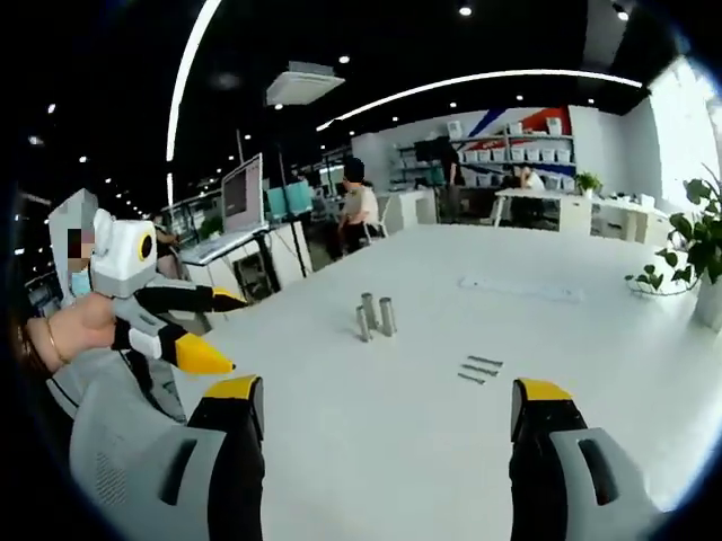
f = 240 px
Checking: how far is pixel column 421, row 228 from my camera right now? No need to be exact.
=> Looks like 912 mm.
Okay, pixel column 430, row 123 versus pixel column 484, row 366: which one's closer to the camera?
=> Pixel column 484, row 366 is closest.
Which is closer to the camera if you compare pixel column 548, row 401 and pixel column 538, row 316?
=> Pixel column 548, row 401, by the look of it.
I'd like the distance from the camera to pixel column 363, row 451. No need to be exact.
=> The depth is 194 mm.
If I'm looking through this camera, how far away is pixel column 395, row 312? No need to be exact.
=> Approximately 419 mm.
